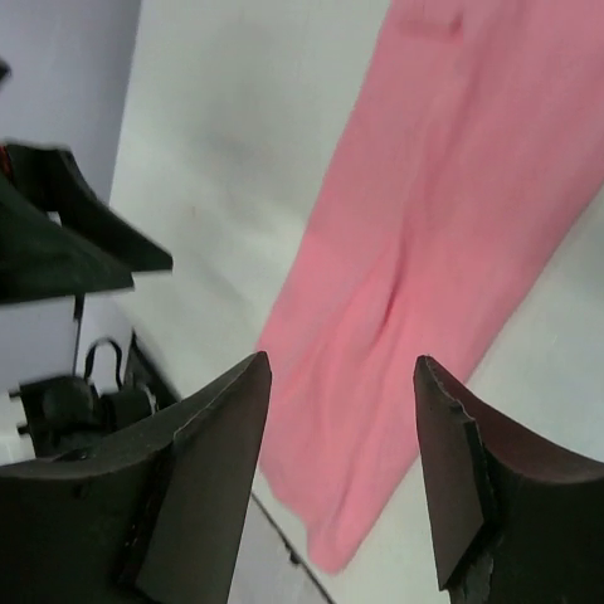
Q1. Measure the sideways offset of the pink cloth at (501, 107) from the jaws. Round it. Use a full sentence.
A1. The sideways correction needed to align the end effector with the pink cloth is 3 inches to the right.

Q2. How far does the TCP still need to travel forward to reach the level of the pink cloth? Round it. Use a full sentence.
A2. Counting only the direction the gripper points, the pink cloth is ahead of the jaw tips by 8 inches.

